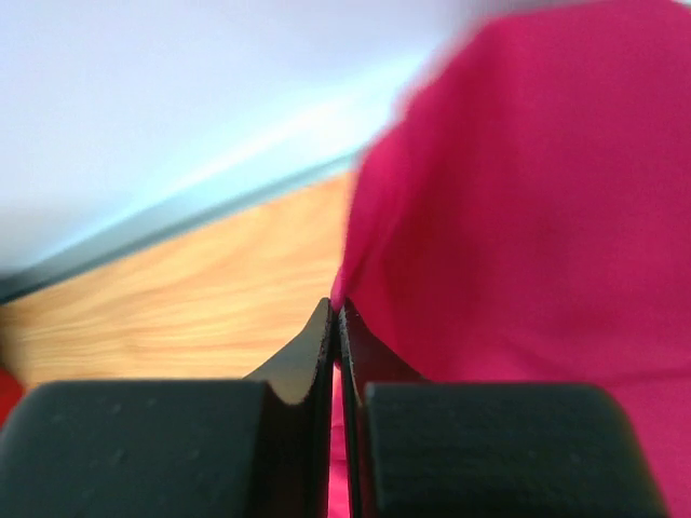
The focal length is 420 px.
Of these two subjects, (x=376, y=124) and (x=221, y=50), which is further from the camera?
(x=376, y=124)

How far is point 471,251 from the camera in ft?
0.51

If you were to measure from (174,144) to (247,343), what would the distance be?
0.383ft

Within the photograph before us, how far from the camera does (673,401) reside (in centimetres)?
11.9

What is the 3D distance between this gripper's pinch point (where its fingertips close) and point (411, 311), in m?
0.03

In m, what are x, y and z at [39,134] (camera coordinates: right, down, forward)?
(-0.138, -0.056, 0.189)

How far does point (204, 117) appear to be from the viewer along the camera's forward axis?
7.74 inches

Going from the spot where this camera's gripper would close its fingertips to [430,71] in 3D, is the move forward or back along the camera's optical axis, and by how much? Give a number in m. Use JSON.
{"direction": "forward", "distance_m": 0.029}

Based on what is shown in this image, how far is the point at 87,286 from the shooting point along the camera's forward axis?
0.36 meters

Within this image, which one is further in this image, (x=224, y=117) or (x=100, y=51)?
(x=224, y=117)

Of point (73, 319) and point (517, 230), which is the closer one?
point (517, 230)

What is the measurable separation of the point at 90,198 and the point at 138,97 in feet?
0.46

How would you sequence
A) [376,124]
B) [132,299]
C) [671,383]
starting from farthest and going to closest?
1. [132,299]
2. [376,124]
3. [671,383]

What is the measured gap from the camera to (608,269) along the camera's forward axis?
12.6cm

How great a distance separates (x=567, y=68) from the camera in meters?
0.14

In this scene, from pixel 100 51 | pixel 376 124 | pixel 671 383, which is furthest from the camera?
pixel 376 124

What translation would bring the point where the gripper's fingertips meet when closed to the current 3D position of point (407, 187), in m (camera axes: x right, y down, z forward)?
(0.026, -0.047, 0.008)

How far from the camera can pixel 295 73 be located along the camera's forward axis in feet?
0.57

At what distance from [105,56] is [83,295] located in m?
0.28

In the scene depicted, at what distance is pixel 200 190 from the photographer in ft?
0.90

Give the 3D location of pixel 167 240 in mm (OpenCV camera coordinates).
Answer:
(-118, -12, 285)

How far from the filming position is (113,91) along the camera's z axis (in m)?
0.16

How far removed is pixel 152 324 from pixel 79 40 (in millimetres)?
210

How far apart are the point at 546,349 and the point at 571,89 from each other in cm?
8.6

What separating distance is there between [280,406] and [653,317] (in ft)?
0.41

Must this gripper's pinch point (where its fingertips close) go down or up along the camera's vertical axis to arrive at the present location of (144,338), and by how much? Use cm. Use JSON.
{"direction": "down", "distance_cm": 4.0}

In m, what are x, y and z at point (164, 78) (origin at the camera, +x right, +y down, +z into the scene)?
(-0.068, -0.070, 0.161)
